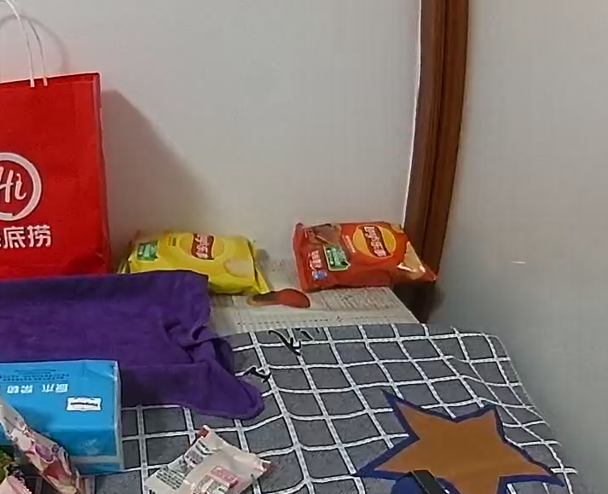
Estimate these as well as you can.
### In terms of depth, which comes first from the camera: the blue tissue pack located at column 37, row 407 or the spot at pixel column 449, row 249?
Looks like the blue tissue pack located at column 37, row 407.

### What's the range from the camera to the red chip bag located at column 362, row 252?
The camera is 74.2 cm from the red chip bag located at column 362, row 252.

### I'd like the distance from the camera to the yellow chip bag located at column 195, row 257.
Close to 66.8 cm.

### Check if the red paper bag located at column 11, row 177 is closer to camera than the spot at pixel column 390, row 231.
yes

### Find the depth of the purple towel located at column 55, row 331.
About 52.6 cm.

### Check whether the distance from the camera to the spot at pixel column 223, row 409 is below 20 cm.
no

